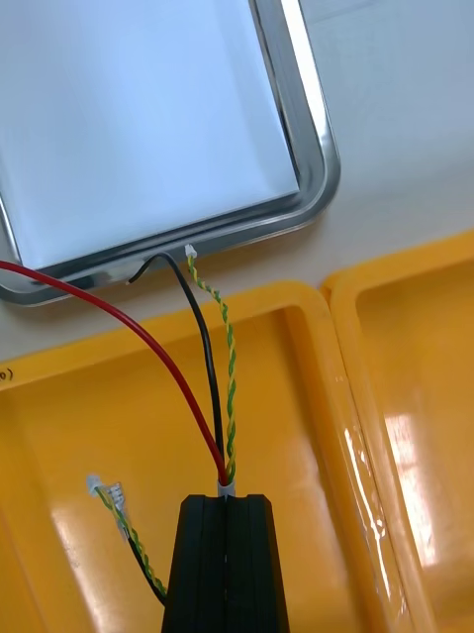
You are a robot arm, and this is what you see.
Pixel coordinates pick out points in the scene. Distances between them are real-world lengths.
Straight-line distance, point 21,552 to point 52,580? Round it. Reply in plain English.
The straight-line distance between point 21,552 and point 52,580 is 4 cm.
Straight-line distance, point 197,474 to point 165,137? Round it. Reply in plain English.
The straight-line distance between point 197,474 and point 165,137 is 26 cm.
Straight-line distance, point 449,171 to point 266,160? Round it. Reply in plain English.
The straight-line distance between point 449,171 and point 266,160 is 14 cm.
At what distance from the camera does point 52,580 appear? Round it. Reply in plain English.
The z-distance from the camera to point 52,580 is 32 cm.
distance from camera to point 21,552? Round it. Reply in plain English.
The depth of point 21,552 is 32 cm.
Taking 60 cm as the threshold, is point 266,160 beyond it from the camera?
No
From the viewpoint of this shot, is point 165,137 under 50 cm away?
Yes
